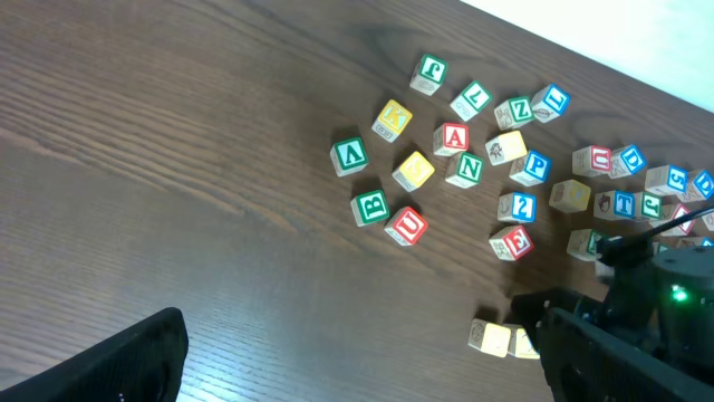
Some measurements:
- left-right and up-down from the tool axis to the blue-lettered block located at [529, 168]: Right: 19.7 cm / down: 7.8 cm
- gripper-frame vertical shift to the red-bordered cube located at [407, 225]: Down: 11.7 cm
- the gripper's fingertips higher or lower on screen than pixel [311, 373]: Higher
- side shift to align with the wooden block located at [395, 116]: Right: 3.9 cm
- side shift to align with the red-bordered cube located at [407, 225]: Right: 5.0 cm
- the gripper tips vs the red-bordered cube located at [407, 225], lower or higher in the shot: Lower
